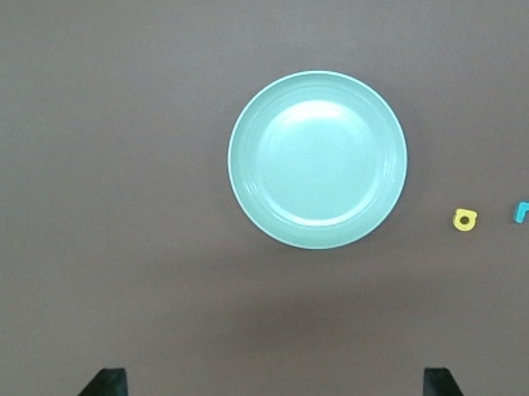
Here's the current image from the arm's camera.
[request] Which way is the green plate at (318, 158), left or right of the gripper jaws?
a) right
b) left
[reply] a
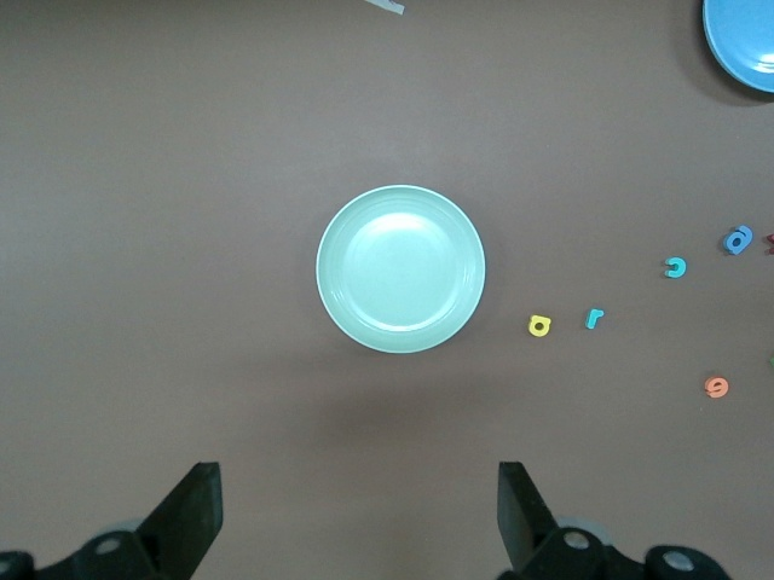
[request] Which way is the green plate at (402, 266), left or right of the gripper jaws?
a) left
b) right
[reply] b
